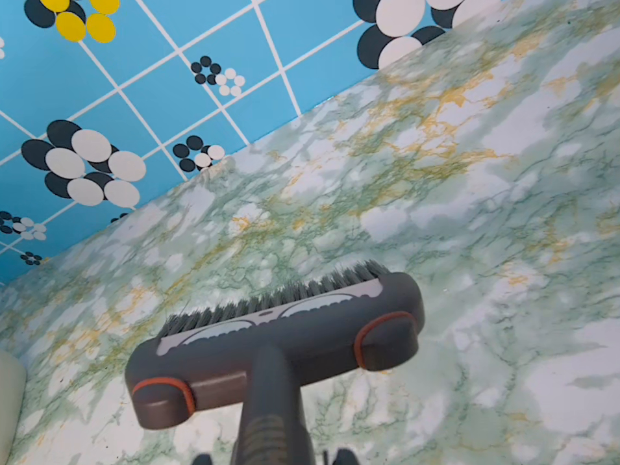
Report the point-to-point distance between the grey bristled brush @ (275, 341) and the point at (30, 128). (Unit: m)
Answer: roughly 0.585 m
Is the grey bristled brush @ (275, 341) located more distant from the camera compared to the point at (300, 210)?
Answer: no
Depth-wise, the point at (478, 421) or the point at (461, 180): which comes first?
Answer: the point at (478, 421)
Quick check: how far is the point at (155, 364) from the point at (478, 421)? (Unit: m)
Answer: roughly 0.243 m
At what distance from the camera does the point at (30, 128) appear? (Unit: m)
Answer: roughly 0.573 m
